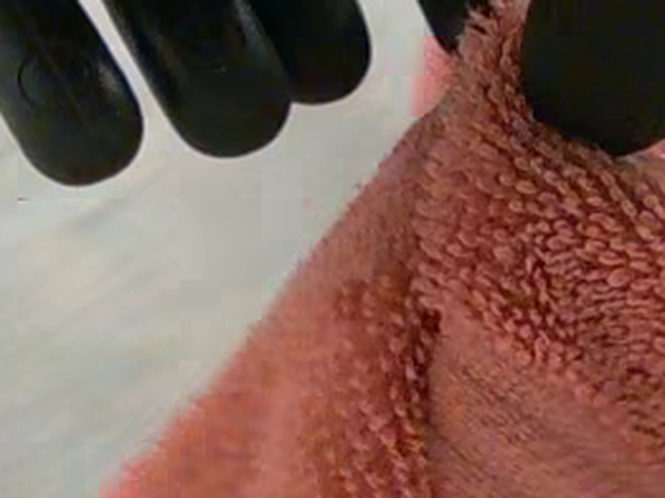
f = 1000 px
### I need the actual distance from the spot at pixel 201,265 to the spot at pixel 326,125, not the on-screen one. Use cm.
~11.6cm

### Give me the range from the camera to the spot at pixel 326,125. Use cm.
The camera is 60.0cm from the spot at pixel 326,125.

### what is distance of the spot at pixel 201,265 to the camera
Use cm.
Somewhere near 55.7cm.

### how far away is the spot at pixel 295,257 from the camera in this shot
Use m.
0.572m or so.

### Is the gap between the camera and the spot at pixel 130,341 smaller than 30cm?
No

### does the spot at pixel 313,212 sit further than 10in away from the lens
Yes

